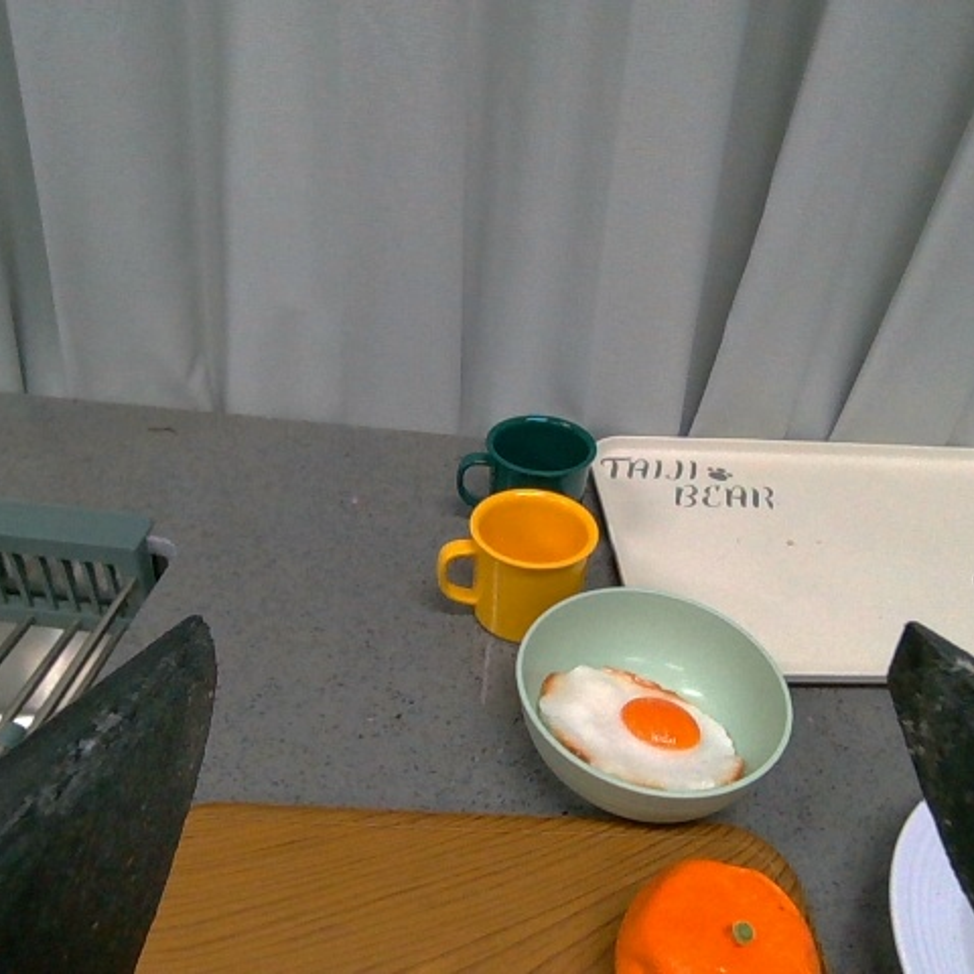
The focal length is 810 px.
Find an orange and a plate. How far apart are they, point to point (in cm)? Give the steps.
Orange: pixel (709, 914), depth ≈ 28.8 cm
Plate: pixel (940, 944), depth ≈ 32.5 cm
Difference in the image plane ≈ 10.9 cm
Depth difference = 32.5 - 28.8 = 3.7 cm
Distance = √(difference in the image plane² + depth difference²) = √(10.9² + 3.7²) = 11.5 cm
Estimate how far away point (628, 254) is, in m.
0.595
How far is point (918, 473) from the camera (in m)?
0.671
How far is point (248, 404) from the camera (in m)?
0.713
